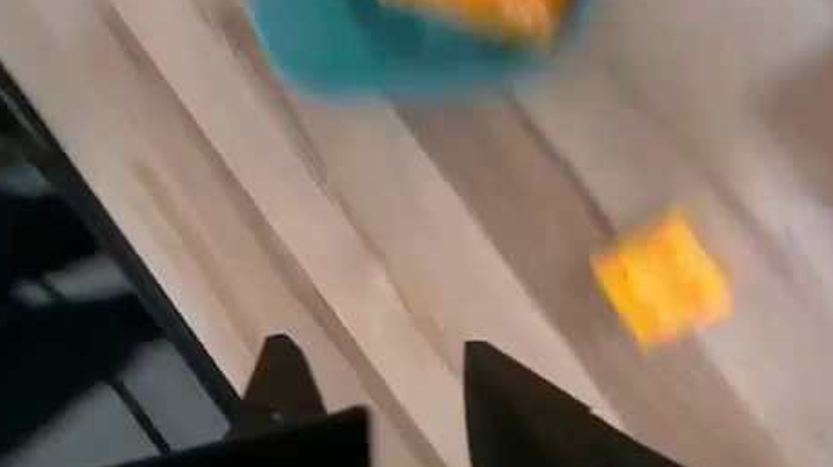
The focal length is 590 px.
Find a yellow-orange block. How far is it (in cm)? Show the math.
Location: (659, 273)
Opposite edges: (637, 234), (690, 330)
Span in pixels = √((690 − 637)² + (330 − 234)²) = 110 px
Real span ≈ 3.6 cm
Depth = focal length × real span ÷ span in pixels = 590 × 3.6 ÷ 110 = 19.3 cm
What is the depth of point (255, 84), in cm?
26.7
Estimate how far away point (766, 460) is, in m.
0.216
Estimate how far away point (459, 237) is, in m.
0.245
